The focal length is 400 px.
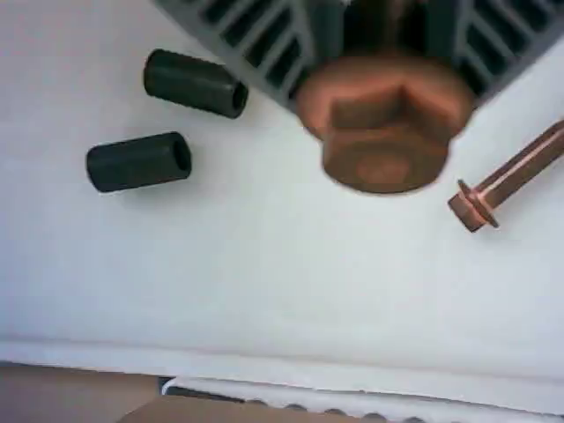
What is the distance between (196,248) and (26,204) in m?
0.115

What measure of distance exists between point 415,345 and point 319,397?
0.290 feet

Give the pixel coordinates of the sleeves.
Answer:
[139, 160]

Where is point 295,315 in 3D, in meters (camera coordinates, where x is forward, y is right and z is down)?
(0.307, 0.018, 0.083)

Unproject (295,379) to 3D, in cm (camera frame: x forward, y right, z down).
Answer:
(30.7, 1.8, 13.2)

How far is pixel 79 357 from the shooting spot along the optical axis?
0.275 metres

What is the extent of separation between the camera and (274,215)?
302 mm

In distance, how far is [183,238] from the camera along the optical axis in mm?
290

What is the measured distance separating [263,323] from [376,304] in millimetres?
92

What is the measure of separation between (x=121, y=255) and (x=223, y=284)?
2.95 inches

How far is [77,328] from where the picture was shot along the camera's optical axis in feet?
0.904

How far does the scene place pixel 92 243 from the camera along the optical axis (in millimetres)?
278

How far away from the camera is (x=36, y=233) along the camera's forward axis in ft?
0.889

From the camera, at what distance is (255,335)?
301mm

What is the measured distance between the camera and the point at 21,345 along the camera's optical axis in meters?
0.268
